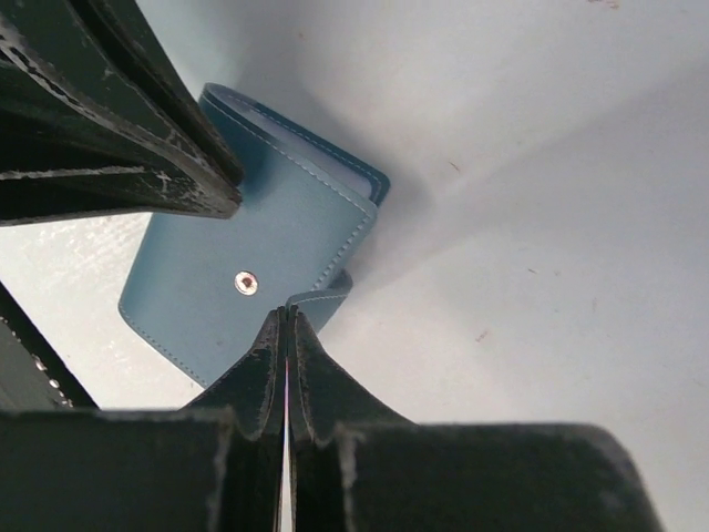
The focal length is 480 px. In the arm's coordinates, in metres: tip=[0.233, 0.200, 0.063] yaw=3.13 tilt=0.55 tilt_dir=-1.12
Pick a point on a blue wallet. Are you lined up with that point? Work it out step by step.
Blue wallet: at (221, 270)
Where the gripper would land: (305, 286)
Gap right in the image ≈ -0.034 m
Gap up in the image ≈ 0.001 m
Image right, in the arm's axes = (cos(yaw), sin(yaw)) = (cos(3.13), sin(3.13)) = (-1.000, 0.012)
Image up, in the arm's axes = (-sin(yaw), cos(yaw)) = (-0.012, -1.000)
Move = gap right × image right + gap up × image up = -0.034 × (-1.000, 0.012) + 0.001 × (-0.012, -1.000) = (0.034, -0.001) m
New position = tip + move = (0.233, 0.200) + (0.034, -0.001) = (0.267, 0.199) m
Length of the move = √(0.034² + (-0.001)²) = 0.034 m
Lined up (within 0.02 m)? 0.034 ≥ 0.02, so no
